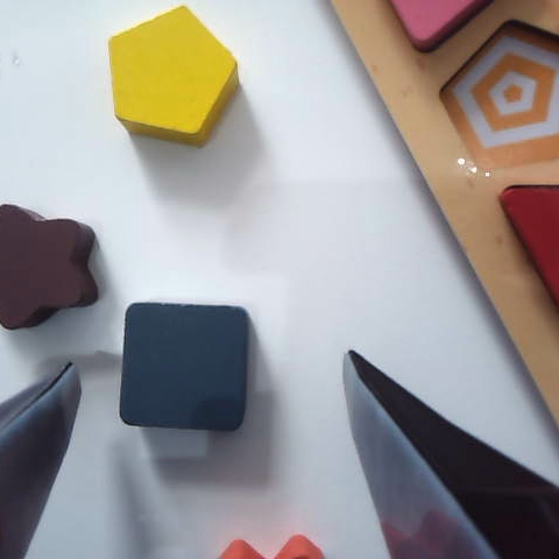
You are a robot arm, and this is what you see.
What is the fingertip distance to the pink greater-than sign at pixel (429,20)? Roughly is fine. Approximately 12 centimetres.
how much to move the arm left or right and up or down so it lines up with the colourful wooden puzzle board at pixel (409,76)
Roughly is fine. Right: 5 centimetres and up: 5 centimetres.
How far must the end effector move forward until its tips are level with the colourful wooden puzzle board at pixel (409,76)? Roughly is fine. Approximately 8 centimetres.
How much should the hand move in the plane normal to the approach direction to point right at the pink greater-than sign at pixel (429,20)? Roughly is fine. Right: 5 centimetres and up: 7 centimetres.
